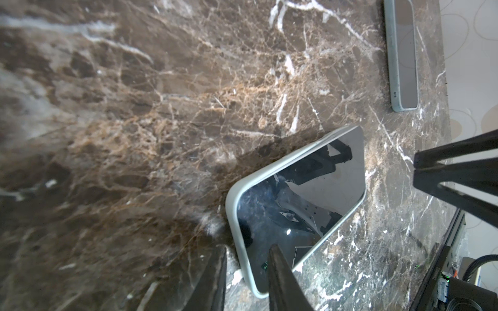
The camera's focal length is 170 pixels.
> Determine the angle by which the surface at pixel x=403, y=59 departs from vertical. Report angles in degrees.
89
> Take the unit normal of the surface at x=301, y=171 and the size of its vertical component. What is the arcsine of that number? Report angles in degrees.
85
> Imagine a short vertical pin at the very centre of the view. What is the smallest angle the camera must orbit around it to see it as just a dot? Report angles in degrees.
32
